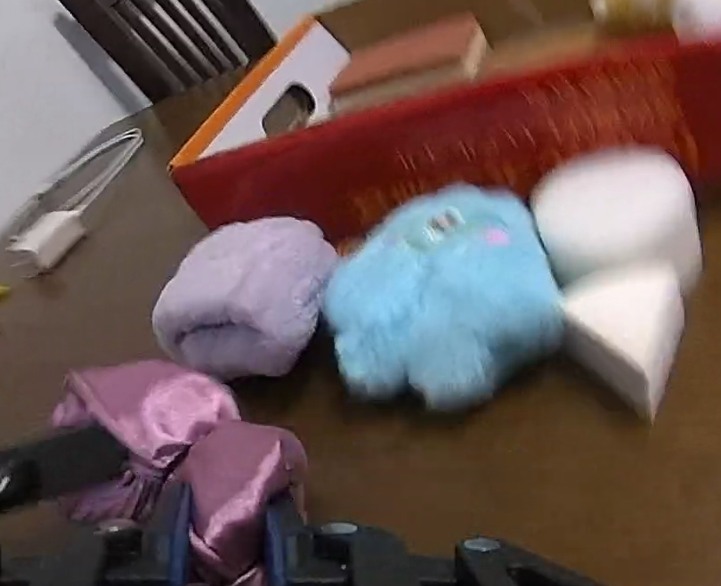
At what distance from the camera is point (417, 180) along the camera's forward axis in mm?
277

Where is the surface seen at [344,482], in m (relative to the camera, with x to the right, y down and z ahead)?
(-0.004, 0.062, 0.214)

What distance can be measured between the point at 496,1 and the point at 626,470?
352 millimetres

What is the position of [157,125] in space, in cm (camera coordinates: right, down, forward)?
(-23.2, -20.1, 73.7)

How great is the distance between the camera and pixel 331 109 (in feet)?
1.433

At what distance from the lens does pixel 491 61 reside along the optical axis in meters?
0.419

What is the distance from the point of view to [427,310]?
21.3 cm

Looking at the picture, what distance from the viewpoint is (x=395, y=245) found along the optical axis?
24.0 centimetres

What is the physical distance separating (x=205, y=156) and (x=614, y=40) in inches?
10.41

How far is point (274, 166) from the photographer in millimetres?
292

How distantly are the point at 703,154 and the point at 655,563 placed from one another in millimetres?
153

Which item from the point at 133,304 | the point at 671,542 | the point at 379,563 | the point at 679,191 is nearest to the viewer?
the point at 379,563

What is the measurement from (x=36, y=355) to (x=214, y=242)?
0.692ft

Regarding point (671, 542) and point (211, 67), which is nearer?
point (671, 542)

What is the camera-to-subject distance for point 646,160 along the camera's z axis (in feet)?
0.723

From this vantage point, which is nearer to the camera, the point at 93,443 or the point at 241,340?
the point at 93,443

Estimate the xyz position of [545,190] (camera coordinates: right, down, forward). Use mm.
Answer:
(69, -38, 235)

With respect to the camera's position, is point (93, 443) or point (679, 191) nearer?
point (93, 443)

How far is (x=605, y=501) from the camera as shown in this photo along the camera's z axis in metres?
0.168

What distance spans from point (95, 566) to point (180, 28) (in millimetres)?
1079

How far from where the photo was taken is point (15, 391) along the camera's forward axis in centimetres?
37.7

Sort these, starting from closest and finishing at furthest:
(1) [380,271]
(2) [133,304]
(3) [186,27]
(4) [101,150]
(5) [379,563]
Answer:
1. (5) [379,563]
2. (1) [380,271]
3. (2) [133,304]
4. (4) [101,150]
5. (3) [186,27]

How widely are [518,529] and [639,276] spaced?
3.34 inches
